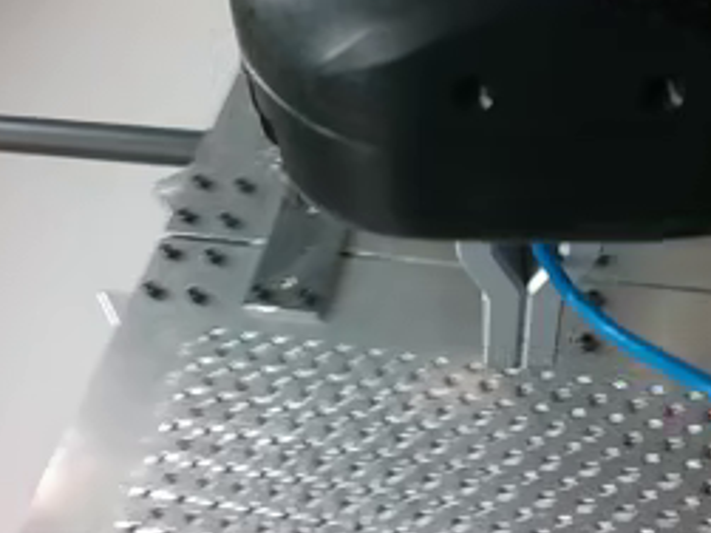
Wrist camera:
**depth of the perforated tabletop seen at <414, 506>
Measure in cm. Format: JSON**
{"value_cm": 43.6}

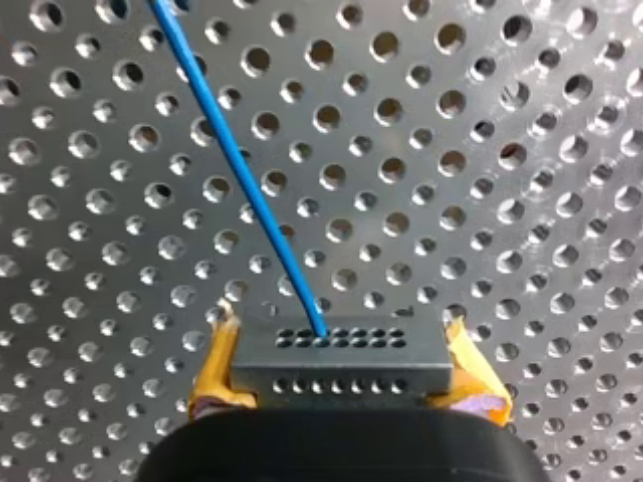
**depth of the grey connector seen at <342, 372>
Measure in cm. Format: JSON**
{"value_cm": 11.2}

